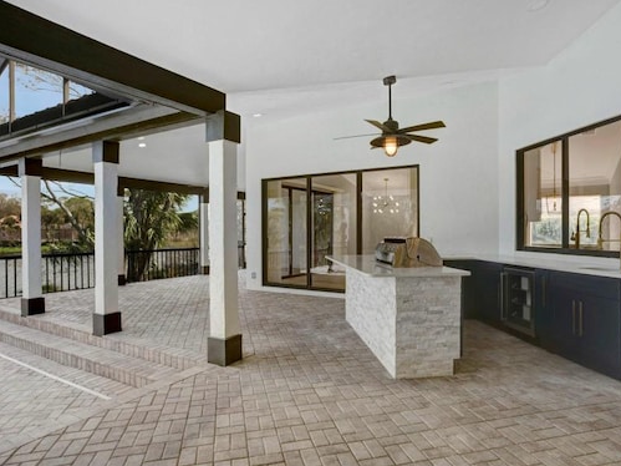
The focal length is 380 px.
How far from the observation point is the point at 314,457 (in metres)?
2.16

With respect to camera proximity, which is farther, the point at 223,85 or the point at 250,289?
the point at 250,289

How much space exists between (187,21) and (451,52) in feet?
8.73

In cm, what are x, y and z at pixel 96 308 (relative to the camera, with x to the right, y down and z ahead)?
(-268, 95, 483)

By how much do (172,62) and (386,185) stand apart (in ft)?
14.2

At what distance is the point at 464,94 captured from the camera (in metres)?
5.89

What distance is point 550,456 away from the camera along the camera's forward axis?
2127mm

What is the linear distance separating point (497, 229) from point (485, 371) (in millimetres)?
2948

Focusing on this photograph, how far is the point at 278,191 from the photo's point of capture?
25.8 ft

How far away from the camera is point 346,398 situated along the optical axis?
2920mm

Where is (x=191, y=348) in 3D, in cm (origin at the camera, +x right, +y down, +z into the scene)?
(-129, 125, 416)

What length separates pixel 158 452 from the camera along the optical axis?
7.30 feet

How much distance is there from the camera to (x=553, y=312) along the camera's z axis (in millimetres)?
3850

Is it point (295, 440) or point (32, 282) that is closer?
point (295, 440)

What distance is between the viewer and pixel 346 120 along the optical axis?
6871 mm

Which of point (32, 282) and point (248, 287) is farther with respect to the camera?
point (248, 287)

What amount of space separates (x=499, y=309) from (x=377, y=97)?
12.0ft

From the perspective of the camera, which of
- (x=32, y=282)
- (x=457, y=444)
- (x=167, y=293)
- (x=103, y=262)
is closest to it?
(x=457, y=444)

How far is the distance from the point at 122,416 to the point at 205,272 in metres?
8.29

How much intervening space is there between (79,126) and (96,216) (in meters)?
1.08

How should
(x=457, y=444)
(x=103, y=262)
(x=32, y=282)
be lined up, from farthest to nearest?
(x=32, y=282) > (x=103, y=262) > (x=457, y=444)

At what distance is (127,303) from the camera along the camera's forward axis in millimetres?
6775

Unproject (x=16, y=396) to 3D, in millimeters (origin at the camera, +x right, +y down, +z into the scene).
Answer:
(-2883, 1610, 3802)
